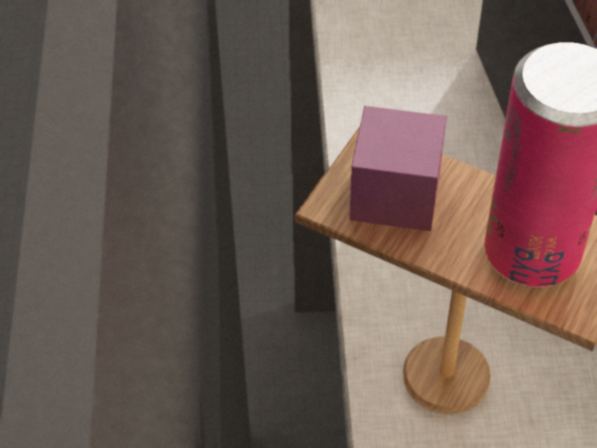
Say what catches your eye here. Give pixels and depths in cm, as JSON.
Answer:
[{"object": "can", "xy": [546, 168], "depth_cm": 58.5}]

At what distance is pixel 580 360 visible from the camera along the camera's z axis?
0.824 meters

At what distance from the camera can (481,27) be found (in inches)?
38.68

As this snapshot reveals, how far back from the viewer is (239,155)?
217.4cm

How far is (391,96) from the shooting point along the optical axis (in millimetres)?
977

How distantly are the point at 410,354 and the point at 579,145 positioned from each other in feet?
0.928

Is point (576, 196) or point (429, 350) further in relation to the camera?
point (429, 350)

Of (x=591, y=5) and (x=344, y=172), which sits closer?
(x=344, y=172)

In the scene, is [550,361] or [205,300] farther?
[550,361]

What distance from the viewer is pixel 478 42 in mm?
999

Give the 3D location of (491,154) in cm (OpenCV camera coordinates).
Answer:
(14.6, -5.2, 93.8)

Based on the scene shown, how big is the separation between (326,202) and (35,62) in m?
1.725

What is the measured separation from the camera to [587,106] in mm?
561

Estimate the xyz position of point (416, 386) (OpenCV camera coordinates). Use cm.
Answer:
(7.6, 10.5, 80.3)

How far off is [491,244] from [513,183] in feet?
0.193

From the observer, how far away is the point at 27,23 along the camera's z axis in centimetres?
238.9

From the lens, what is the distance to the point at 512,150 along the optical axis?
0.595 meters

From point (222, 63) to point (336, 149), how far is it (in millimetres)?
1405
